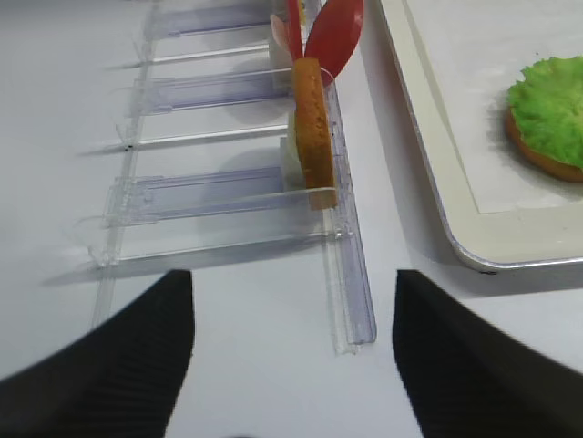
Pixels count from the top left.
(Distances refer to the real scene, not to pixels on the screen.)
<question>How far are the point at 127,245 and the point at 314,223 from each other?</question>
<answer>Roughly 13.7 cm in a straight line.</answer>
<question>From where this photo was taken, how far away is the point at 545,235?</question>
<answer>Roughly 29.9 cm from the viewpoint.</answer>
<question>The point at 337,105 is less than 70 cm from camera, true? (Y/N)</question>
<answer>Y</answer>
